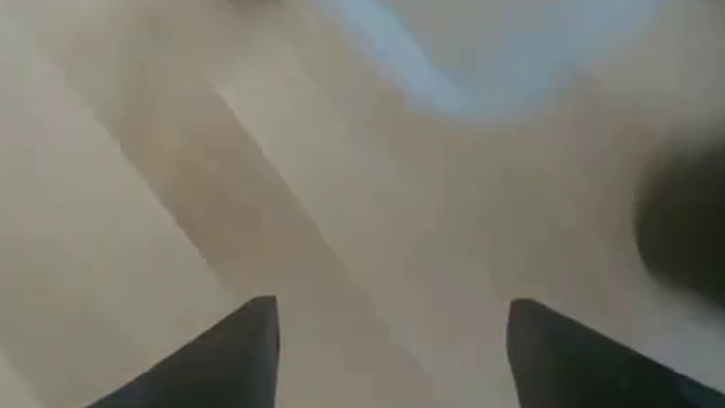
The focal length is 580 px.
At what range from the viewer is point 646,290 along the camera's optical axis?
27.0 cm

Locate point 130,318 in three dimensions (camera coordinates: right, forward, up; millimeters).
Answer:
(-98, 237, -48)

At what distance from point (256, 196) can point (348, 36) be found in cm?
7.9

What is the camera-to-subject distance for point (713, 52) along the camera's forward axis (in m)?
0.274

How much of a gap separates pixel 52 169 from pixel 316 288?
120 mm

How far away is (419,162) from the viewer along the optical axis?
25.5 cm

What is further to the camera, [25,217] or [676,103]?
[676,103]

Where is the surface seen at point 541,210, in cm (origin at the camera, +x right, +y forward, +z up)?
(8.1, 26.3, -0.3)

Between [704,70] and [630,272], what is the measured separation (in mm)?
100

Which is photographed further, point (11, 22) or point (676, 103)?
point (676, 103)

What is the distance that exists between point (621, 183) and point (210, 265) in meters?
0.189

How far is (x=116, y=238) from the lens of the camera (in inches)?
9.32

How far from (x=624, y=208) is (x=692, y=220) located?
0.104 feet

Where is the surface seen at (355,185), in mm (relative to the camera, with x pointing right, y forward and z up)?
(-3, 251, 8)

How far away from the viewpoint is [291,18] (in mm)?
247

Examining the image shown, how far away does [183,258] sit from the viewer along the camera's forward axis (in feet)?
0.789

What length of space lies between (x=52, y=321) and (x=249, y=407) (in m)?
0.189

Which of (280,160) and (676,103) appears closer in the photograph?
(280,160)

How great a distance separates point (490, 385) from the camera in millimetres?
259

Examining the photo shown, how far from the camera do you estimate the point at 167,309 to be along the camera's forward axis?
9.42 inches

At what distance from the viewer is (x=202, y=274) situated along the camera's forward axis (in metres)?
0.241
